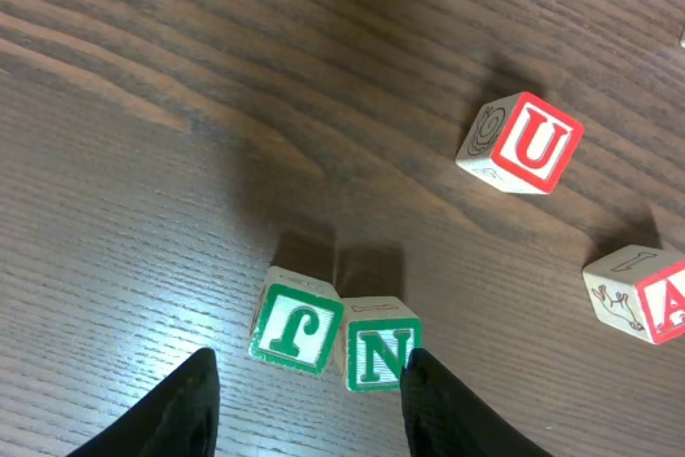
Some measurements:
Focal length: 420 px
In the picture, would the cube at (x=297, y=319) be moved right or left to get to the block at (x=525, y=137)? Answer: right
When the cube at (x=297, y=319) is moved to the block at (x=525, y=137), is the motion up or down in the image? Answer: up
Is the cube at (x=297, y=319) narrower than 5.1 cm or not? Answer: yes
